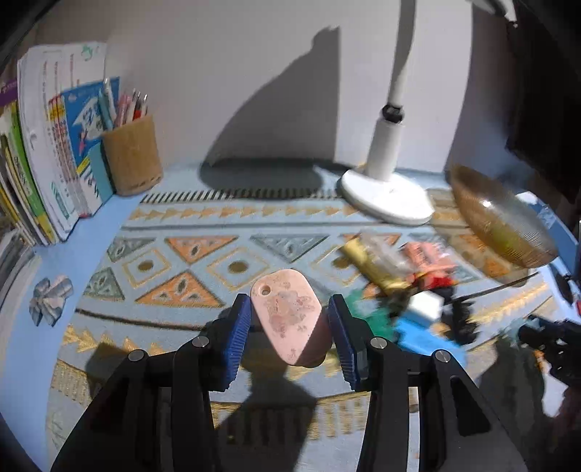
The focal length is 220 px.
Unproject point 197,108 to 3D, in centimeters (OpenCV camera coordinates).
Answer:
(-15.0, -22.4, 30.1)

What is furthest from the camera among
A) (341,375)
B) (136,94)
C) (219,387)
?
(136,94)

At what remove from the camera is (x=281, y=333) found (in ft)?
0.339

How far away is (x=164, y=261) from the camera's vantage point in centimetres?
20.2

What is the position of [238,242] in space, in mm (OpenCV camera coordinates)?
(-52, 0, 230)

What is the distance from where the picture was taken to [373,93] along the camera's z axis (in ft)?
0.987

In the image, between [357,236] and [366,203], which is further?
[366,203]

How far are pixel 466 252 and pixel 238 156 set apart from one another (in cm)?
40.0

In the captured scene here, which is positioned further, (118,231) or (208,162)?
(208,162)

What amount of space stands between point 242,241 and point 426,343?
0.200 m

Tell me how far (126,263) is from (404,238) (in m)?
0.327

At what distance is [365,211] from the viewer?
29.1 centimetres

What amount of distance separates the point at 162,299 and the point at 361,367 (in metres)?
0.169

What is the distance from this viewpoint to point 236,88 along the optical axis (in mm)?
288

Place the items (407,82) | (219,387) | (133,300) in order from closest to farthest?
(219,387) < (133,300) < (407,82)

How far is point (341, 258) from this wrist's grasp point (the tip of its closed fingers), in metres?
0.108

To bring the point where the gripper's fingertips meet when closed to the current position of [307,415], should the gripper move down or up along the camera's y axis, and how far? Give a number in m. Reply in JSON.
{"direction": "down", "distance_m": 0.075}

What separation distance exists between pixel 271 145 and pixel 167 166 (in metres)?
0.200

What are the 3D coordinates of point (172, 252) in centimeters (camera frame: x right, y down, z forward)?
(-12.1, 1.0, 21.2)

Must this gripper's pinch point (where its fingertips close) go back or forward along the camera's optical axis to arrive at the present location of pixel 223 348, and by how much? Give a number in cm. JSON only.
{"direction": "back", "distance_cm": 6.1}

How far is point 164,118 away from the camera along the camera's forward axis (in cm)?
29.9

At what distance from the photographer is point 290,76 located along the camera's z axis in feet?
0.924

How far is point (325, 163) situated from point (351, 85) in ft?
0.509

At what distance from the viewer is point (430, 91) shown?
284 millimetres

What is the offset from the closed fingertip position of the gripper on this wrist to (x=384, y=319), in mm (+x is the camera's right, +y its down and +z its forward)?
(69, 20, 12)

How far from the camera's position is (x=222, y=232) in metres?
0.241

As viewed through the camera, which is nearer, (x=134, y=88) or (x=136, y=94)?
(x=136, y=94)
